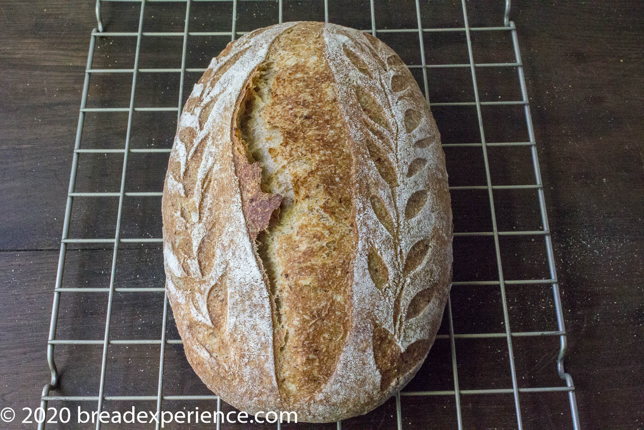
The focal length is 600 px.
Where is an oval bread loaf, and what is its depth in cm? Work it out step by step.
Position in the image: (307, 222)
Opposite edges: (307, 22), (307, 418)
Span in the image = 418 − 22 = 396 px
Physical span ≈ 22.0 cm
Distance from the camera = focal length × physical span / span in the image = 600 × 22.0 / 396 = 33.3 cm
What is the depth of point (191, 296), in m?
0.34
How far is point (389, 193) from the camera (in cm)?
33.5
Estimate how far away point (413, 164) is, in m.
0.35
